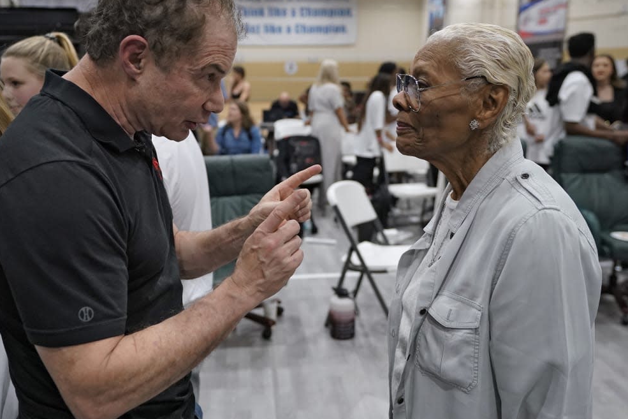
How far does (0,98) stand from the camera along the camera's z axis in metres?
1.49

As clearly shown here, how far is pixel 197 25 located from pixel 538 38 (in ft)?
29.1

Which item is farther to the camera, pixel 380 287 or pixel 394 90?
pixel 394 90

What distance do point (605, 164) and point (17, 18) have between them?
5473 mm

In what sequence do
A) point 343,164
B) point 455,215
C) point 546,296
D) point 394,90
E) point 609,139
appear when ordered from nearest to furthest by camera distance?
1. point 546,296
2. point 455,215
3. point 609,139
4. point 394,90
5. point 343,164

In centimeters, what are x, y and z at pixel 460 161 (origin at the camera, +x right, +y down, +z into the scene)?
(38, -12, 131)

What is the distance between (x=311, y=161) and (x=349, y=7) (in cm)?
474

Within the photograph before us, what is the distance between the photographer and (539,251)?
104 centimetres

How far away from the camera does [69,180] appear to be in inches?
29.0

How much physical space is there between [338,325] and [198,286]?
5.15 feet

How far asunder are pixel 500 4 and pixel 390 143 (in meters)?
5.39

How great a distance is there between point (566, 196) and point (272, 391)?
7.02 ft

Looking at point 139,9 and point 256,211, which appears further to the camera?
point 256,211

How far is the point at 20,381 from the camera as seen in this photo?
3.03ft

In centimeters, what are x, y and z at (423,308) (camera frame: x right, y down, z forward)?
(26, 24, 122)

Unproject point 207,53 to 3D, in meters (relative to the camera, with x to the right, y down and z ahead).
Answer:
(-0.19, -0.27, 0.89)

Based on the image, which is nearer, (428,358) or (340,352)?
(428,358)

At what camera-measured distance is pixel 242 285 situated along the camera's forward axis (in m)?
0.91

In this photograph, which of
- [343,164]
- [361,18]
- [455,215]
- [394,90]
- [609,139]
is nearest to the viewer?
[455,215]

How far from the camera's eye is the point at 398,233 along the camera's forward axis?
453cm

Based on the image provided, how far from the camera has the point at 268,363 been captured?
10.3 ft

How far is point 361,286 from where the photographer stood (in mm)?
4257

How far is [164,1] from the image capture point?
0.83 meters
